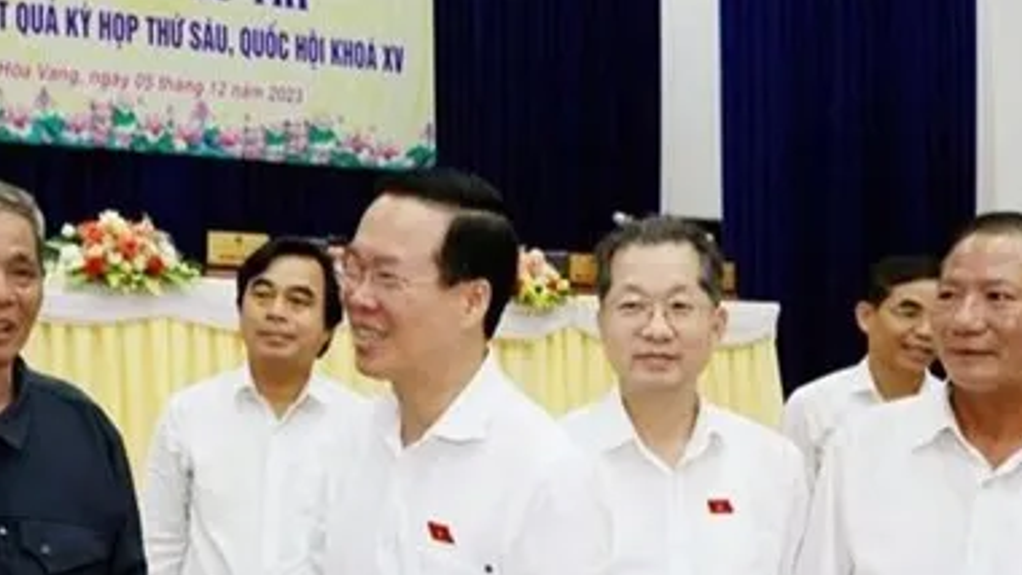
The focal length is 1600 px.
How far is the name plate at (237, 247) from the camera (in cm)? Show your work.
Edges: (205, 235), (269, 238)
Actual size ~ 26.6 cm
Apparent size = sqrt((269 - 205)**2 + (238 - 235)**2) = 64 px
Depth = focal length * actual size / apparent size = 1600 * 26.6 / 64 = 665.0 cm
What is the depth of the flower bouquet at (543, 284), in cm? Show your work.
Edges: (538, 249), (538, 312)
Actual size ~ 24.3 cm
Apparent size = 312 - 249 = 63 px
Depth = focal length * actual size / apparent size = 1600 * 24.3 / 63 = 617.1 cm
